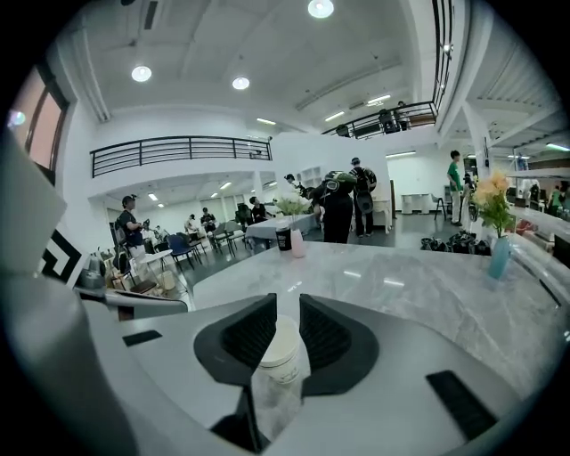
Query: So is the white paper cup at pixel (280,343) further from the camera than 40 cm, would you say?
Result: No.
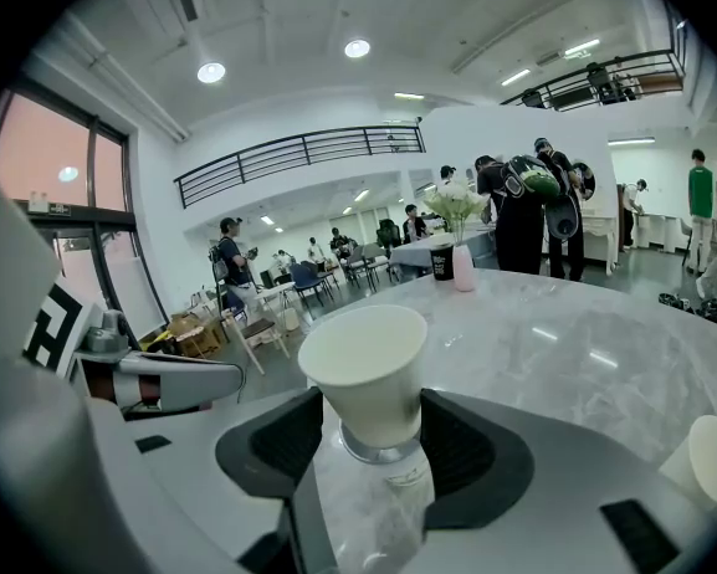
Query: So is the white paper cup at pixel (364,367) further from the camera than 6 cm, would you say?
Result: Yes.
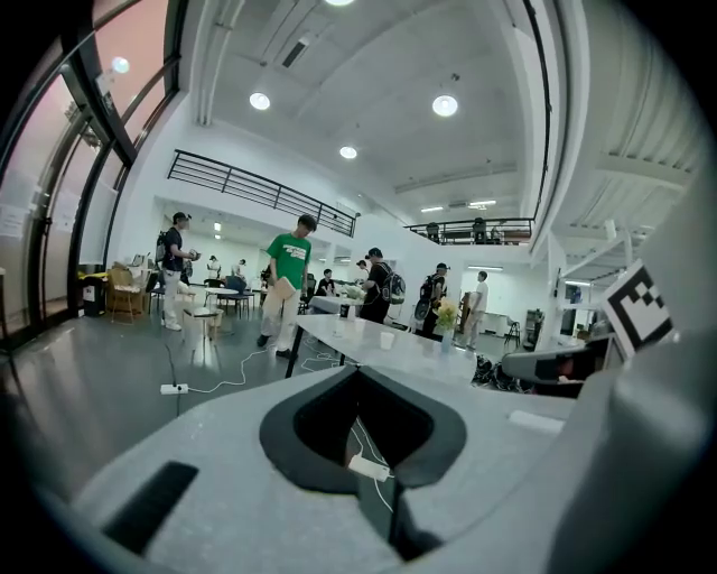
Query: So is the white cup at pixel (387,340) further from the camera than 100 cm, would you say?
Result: No.
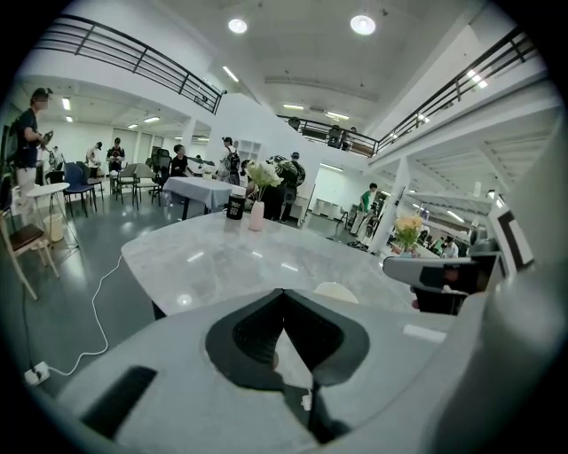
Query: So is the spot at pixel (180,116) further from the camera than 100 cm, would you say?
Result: Yes.
